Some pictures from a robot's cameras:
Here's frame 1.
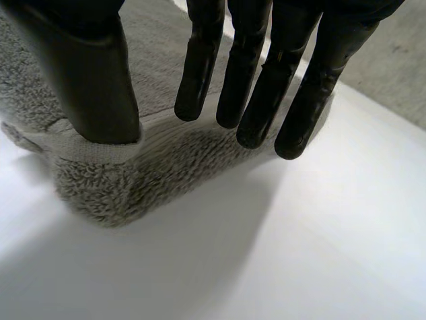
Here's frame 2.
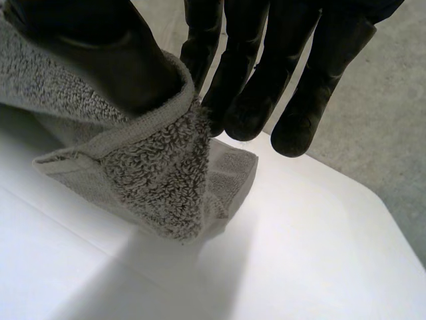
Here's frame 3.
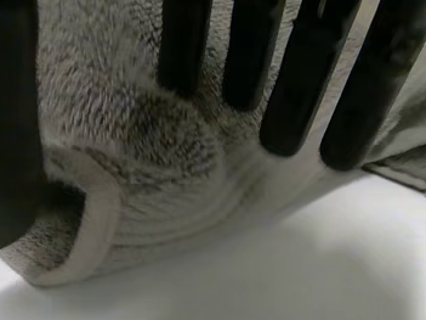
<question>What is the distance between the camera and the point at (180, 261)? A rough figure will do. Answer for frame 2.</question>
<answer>217 mm</answer>
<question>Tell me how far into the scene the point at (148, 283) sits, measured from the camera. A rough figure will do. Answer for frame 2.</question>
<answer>189 mm</answer>
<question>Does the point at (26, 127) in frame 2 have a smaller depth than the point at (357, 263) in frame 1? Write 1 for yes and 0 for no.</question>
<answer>0</answer>
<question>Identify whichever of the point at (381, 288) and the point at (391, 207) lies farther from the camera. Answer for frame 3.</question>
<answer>The point at (391, 207)</answer>
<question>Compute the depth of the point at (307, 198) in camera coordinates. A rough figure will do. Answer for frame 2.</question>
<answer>423 mm</answer>
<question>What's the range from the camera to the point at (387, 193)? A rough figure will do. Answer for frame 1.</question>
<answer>251 mm</answer>
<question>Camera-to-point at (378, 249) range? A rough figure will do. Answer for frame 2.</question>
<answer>383 mm</answer>
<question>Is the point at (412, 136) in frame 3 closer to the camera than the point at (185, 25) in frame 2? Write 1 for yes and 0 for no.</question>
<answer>1</answer>
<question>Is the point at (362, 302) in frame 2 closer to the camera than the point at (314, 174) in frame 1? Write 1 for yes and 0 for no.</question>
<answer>0</answer>
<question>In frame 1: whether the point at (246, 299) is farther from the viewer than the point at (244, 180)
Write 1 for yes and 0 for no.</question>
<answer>0</answer>
